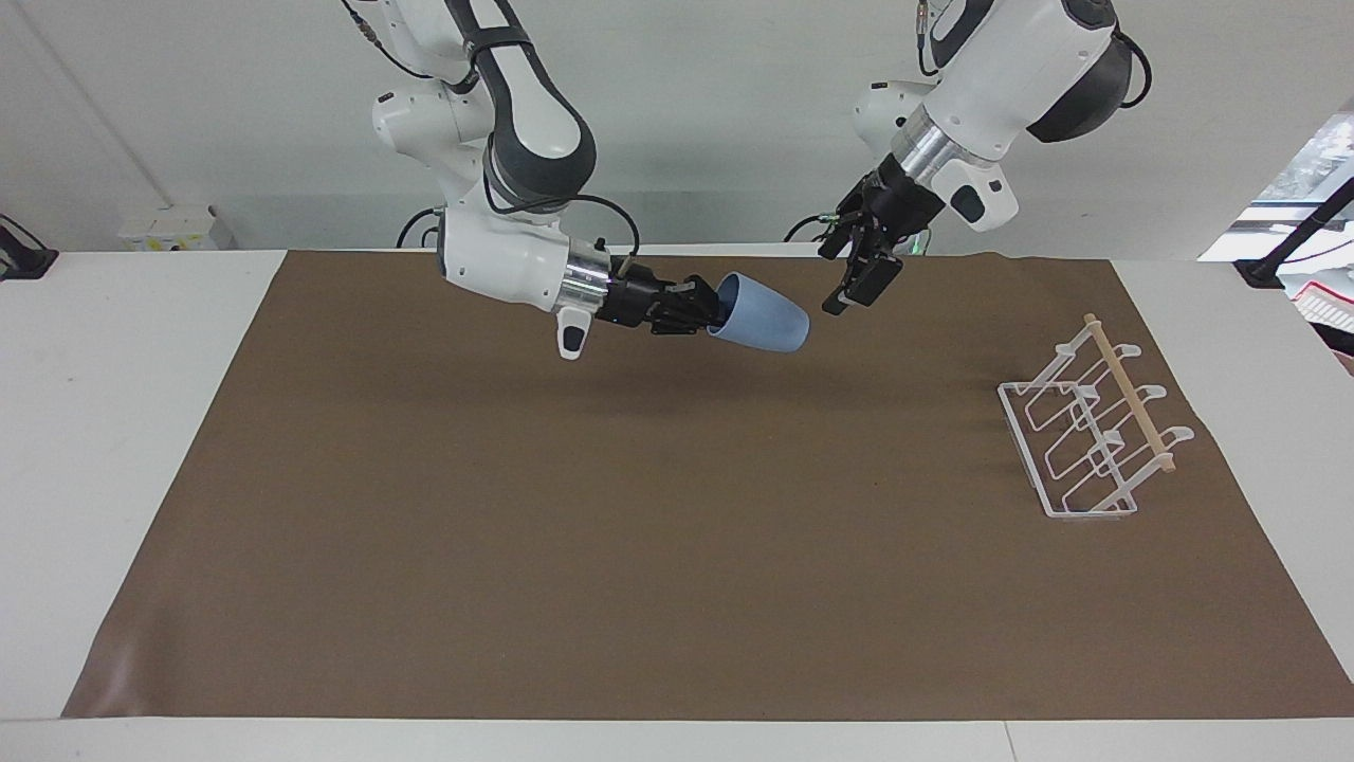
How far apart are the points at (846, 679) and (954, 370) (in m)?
0.540
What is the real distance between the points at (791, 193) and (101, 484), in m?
1.683
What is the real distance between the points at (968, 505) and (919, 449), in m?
0.105
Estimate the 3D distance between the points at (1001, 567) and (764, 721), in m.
0.389
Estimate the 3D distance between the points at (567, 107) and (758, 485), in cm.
58.2
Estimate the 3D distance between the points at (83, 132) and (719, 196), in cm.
166.8
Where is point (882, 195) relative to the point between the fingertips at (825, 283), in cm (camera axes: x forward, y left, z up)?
-12.0, -2.7, 6.5
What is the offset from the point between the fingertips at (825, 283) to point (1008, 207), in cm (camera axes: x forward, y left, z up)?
-15.8, -12.8, 4.3
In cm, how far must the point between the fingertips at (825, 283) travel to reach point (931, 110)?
21.8
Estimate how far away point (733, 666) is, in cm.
81.7
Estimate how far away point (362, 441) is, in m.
0.994
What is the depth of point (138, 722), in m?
0.766
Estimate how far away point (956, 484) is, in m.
0.965
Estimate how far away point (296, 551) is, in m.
0.895
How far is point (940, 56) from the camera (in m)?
0.581
